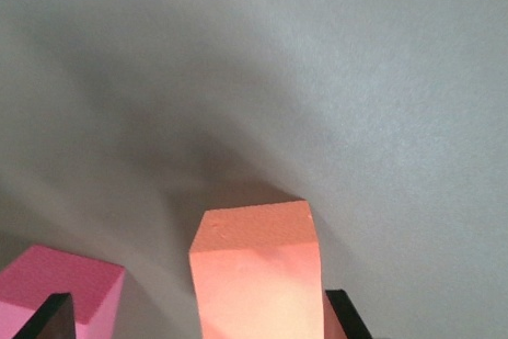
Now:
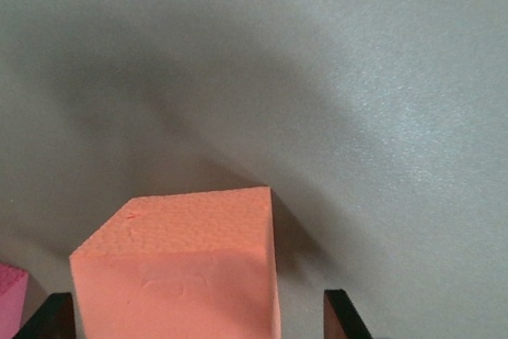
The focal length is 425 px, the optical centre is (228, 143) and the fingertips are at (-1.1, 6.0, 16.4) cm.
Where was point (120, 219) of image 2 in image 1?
[208, 227]
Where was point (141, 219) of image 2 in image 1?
[224, 227]
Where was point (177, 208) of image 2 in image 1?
[246, 218]
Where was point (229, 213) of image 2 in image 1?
[285, 220]
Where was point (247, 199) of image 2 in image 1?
[294, 210]
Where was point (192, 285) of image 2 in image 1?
[272, 269]
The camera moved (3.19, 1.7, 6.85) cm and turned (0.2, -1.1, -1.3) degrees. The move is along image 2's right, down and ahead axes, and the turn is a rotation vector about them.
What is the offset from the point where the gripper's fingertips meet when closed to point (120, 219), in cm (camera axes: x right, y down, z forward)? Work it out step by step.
Match in image 1: (208, 227)
Lens distortion: small
With the camera's turn undone = (208, 227) rotated by (-0.2, 1.1, 1.3) degrees = (214, 228)
Shift in x = 214 - 120 = 94 px
Pixels from centre = 214 - 228 = -14 px
Depth = (focal length * move right - pixels from centre * move ahead) / shift = (425 * 3.19 - (-14) * 6.85) / 94 = (1355.75 - (-95.9)) / 94 = 1451.65 / 94 = 15.4 cm
Right of the camera = (x - centre x) * depth / focal length = (120 - 228) * 15.4 / 425 = -3.9 cm
Down from the camera = (y - centre y) * depth / focal length = (219 - 143) * 15.4 / 425 = 2.8 cm
From the fingertips = (right, down, depth) - fingertips = (-3.9, 2.8, 15.4) - (-1.1, 6.0, 16.4) = (-2.8, -3.2, -1.0) cm
Is that point where the fingertips would close? no
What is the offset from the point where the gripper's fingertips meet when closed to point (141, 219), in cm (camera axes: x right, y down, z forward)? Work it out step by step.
Match in image 1: (224, 227)
Lens distortion: small
With the camera's turn undone = (224, 227) rotated by (-0.2, 1.1, 1.3) degrees = (230, 229)
Shift in x = 230 - 141 = 89 px
Pixels from centre = 230 - 228 = 2 px
Depth = (focal length * move right - pixels from centre * move ahead) / shift = (425 * 3.19 - 2 * 6.85) / 89 = (1355.75 - 13.7) / 89 = 1342.05 / 89 = 15.1 cm
Right of the camera = (x - centre x) * depth / focal length = (141 - 228) * 15.1 / 425 = -3.1 cm
Down from the camera = (y - centre y) * depth / focal length = (219 - 143) * 15.1 / 425 = 2.7 cm
From the fingertips = (right, down, depth) - fingertips = (-3.1, 2.7, 15.1) - (-1.1, 6.0, 16.4) = (-2.0, -3.3, -1.3) cm
Is that point where the fingertips would close? no
